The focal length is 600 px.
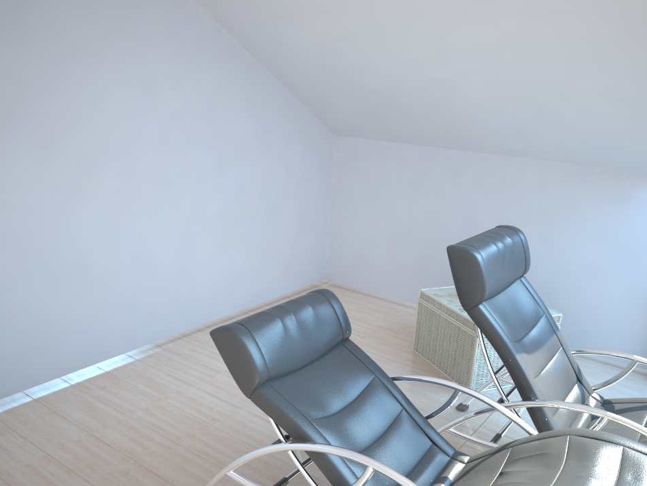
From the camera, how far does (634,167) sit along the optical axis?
14.0ft

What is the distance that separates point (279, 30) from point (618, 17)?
2170 mm

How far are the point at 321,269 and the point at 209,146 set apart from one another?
2.04 meters

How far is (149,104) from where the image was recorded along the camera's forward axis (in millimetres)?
4026

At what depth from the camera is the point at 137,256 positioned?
4.19 metres

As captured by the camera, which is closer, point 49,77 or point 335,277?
point 49,77

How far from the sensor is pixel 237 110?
469 centimetres

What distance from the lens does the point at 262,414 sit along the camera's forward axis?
12.0 feet

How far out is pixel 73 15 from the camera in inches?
137

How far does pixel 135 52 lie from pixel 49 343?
75.1 inches

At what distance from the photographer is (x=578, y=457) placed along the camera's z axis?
224 cm

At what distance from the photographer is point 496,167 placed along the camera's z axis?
4946 millimetres

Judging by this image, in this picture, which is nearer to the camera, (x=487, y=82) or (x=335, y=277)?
(x=487, y=82)

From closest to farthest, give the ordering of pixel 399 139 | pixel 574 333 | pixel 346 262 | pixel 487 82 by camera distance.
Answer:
pixel 487 82
pixel 574 333
pixel 399 139
pixel 346 262

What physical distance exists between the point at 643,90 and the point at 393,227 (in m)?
2.64

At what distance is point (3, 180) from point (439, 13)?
257 centimetres

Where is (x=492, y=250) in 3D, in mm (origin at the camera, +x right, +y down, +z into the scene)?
(854, 39, 3022)

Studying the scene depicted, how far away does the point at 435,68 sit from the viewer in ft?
12.8

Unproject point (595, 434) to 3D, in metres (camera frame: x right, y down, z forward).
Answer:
(1.07, 0.75, 2.34)

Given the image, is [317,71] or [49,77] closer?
[49,77]

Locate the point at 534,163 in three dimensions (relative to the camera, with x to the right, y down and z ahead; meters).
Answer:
(1.67, -0.63, 4.76)

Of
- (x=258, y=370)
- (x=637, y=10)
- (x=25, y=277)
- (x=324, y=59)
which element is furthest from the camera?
(x=324, y=59)

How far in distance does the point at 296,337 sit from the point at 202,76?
7.87ft
